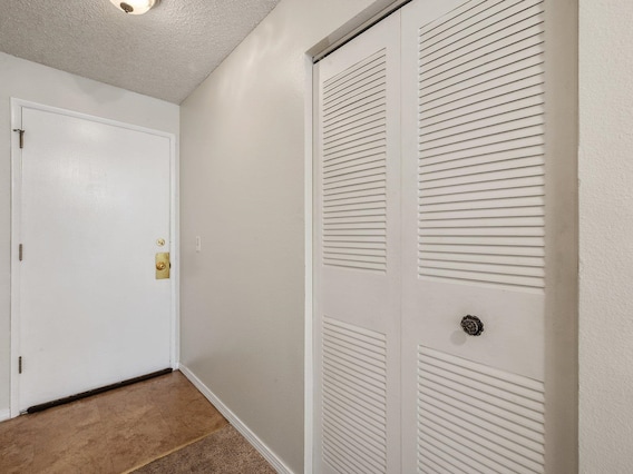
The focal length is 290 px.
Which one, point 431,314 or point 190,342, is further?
point 190,342

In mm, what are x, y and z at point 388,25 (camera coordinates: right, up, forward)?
(265, 787, 1063)

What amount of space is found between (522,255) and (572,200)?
0.17m

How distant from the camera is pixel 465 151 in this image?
86cm

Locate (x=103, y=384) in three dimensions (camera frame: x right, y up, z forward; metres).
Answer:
(-1.65, -1.14, 2.18)

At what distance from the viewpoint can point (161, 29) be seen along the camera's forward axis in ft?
5.37

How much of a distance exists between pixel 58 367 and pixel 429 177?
2704mm

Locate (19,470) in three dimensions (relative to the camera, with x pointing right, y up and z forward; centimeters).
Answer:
(-153, -120, 145)

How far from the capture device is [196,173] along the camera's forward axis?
2.28 meters

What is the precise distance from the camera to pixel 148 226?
239cm

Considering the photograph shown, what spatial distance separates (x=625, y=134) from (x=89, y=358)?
119 inches

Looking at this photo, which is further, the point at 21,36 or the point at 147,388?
the point at 147,388

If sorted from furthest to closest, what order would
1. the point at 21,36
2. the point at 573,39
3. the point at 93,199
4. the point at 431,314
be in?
the point at 93,199, the point at 21,36, the point at 431,314, the point at 573,39

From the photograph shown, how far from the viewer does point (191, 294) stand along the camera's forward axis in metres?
2.36

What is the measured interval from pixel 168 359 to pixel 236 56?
2.48 metres

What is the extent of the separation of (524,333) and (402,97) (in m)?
0.82

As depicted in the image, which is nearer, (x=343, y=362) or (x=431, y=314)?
(x=431, y=314)

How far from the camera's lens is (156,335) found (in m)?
2.43

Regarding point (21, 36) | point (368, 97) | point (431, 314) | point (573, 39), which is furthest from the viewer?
point (21, 36)

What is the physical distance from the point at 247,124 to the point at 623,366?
1773 mm

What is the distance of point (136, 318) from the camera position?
2333 mm

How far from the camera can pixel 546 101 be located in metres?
0.72

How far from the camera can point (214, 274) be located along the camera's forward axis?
2.03m
